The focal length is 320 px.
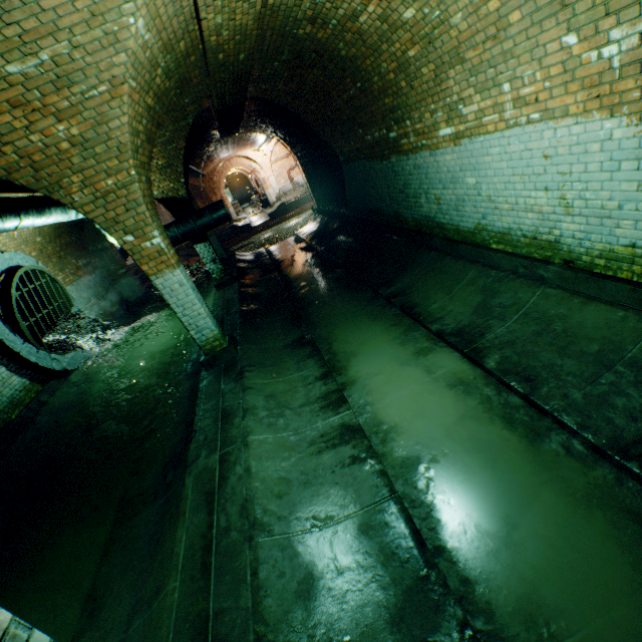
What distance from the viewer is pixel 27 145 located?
11.7ft

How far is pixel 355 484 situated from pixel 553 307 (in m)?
3.14

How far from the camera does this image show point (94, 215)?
4.41 m

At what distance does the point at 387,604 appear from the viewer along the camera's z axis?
2.31 m

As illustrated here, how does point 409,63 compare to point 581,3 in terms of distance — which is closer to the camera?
point 581,3

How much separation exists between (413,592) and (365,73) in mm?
6928

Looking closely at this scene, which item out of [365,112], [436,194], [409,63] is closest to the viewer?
[409,63]

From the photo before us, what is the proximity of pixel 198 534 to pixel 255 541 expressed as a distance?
665mm

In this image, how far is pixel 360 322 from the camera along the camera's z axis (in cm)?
613

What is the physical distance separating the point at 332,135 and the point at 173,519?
9.23m

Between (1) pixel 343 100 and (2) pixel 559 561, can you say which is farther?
(1) pixel 343 100

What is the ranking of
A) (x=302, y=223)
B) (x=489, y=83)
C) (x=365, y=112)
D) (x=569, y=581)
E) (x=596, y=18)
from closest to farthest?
(x=569, y=581) → (x=596, y=18) → (x=489, y=83) → (x=365, y=112) → (x=302, y=223)

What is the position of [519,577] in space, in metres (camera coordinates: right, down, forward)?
(1.41, 1.82, 2.28)

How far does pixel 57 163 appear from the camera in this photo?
3836mm

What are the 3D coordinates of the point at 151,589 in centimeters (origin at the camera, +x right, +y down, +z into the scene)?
(-154, 245, 293)

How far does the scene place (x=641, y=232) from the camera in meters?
3.00

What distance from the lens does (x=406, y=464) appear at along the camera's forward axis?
3.33 metres

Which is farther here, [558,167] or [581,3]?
[558,167]

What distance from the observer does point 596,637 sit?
193 centimetres

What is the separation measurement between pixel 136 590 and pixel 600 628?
372 cm

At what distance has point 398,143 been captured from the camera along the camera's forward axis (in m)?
6.09

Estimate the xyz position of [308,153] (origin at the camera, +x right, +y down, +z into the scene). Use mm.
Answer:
(-471, -6272, 12055)

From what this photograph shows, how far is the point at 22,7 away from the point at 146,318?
10938mm
